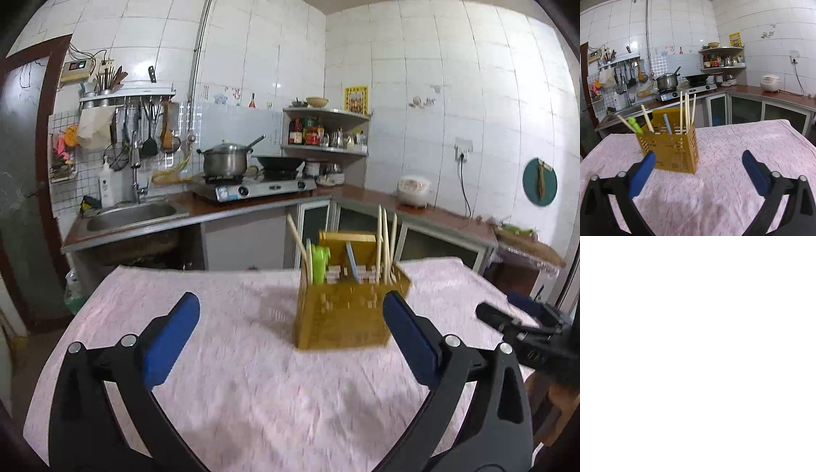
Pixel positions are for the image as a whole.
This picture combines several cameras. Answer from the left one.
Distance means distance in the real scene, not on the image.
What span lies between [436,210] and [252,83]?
1.637m

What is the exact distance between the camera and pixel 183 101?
1107mm

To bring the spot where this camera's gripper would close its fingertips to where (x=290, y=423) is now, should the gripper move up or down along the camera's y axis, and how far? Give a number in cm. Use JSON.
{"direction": "down", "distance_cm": 18.8}

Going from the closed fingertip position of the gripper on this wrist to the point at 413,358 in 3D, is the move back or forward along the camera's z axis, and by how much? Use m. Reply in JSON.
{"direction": "back", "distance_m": 0.060}

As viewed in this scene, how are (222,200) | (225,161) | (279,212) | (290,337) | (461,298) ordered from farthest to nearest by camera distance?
(279,212) > (225,161) > (222,200) > (461,298) > (290,337)

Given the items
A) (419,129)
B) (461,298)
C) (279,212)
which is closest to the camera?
(461,298)

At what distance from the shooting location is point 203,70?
110.3 centimetres

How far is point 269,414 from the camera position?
0.200 m

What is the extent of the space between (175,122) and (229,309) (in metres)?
1.195

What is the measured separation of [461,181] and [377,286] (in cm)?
157.5

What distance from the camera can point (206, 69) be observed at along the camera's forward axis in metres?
1.115

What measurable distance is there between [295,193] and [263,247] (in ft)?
1.195

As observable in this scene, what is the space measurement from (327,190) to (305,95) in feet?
3.179

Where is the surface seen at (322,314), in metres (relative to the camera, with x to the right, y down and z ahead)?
(0.043, 0.110, 0.281)

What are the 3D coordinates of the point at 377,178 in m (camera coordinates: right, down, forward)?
(0.750, -0.450, 1.769)

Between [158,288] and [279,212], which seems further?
[279,212]

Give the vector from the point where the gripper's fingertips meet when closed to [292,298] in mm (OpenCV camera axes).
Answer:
(6, 95, 294)

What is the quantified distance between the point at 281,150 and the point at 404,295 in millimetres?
1730

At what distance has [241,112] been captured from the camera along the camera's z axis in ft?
4.671

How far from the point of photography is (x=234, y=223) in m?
1.060

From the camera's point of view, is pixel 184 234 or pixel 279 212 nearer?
pixel 184 234

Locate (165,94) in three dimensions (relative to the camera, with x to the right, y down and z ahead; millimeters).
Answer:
(-697, -774, 940)

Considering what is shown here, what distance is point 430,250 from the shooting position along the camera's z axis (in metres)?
1.081

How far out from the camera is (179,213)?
0.867 meters

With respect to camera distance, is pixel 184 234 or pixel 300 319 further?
pixel 184 234

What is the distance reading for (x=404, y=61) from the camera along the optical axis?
127.0 centimetres

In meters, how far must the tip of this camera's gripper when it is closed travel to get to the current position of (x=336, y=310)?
0.176
